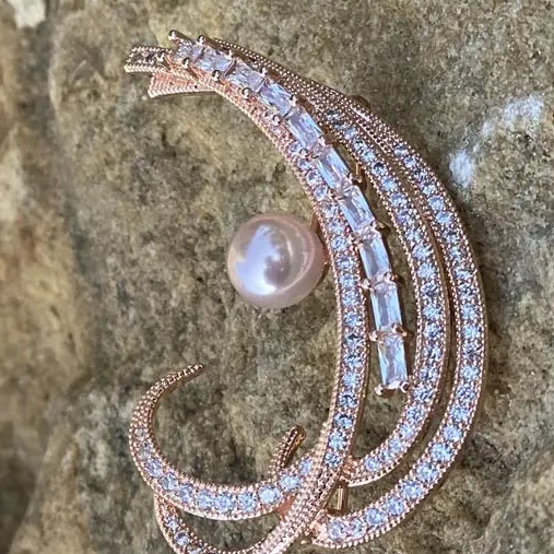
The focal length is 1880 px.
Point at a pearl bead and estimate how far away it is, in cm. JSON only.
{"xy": [274, 260], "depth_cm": 19.1}
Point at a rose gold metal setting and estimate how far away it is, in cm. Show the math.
Pixel: (364, 321)
Edge pixels: (332, 89), (337, 549)
Size in pixels = √((337 - 332)² + (549 - 89)²) = 460 px
Real size ≈ 4.6 cm
Depth = focal length · real size / size in pixels = 1880 · 4.6 / 460 = 18.8 cm
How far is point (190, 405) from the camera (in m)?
0.21
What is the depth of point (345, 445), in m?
0.19
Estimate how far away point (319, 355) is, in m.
0.20
